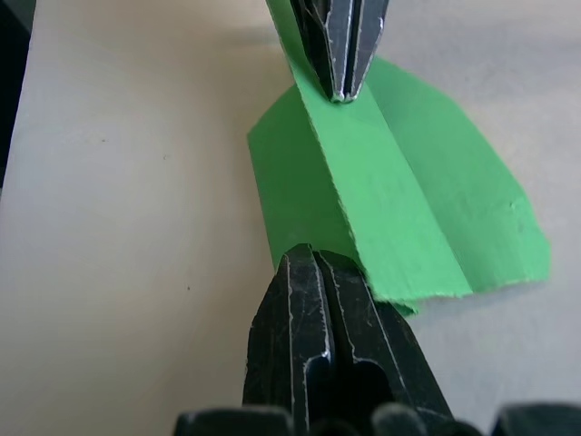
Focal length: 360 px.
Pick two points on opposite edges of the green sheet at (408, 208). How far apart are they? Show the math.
Physical size ≈ 9.8 cm
Edge pixels: (260, 119), (526, 279)
Size in pixels = √((526 − 260)² + (279 − 119)²) = 310 px
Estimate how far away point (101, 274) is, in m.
0.10
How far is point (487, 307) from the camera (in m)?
0.10
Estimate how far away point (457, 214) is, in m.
0.11
